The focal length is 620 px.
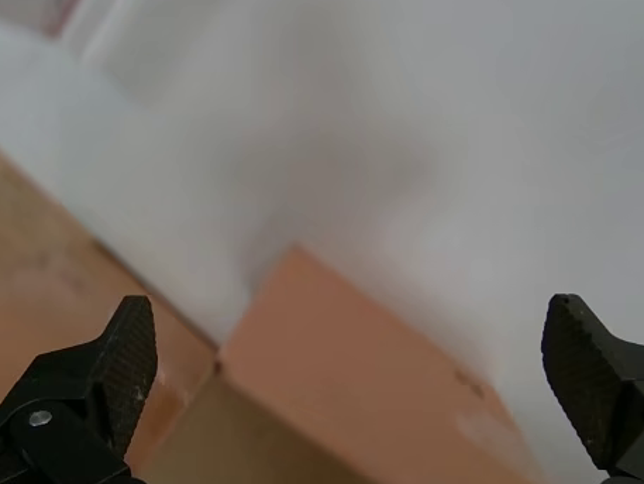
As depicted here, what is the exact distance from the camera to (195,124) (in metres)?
0.495

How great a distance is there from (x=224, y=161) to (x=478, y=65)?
0.205 metres

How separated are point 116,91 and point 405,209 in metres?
0.251

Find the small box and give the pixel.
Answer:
[364, 421]

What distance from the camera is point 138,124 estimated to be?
50.3cm

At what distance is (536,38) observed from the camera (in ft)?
1.416

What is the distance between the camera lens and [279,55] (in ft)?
1.533

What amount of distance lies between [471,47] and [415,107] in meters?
0.055

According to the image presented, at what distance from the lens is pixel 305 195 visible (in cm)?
49.6

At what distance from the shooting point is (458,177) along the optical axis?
18.42 inches

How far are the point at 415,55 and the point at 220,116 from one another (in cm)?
15.6

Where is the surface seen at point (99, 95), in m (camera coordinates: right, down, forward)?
(-0.182, -0.119, 0.500)

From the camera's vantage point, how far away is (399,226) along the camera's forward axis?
0.491m

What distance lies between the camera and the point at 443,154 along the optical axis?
46.4 centimetres

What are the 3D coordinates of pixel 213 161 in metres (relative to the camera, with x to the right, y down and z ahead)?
(-0.088, -0.065, 0.499)
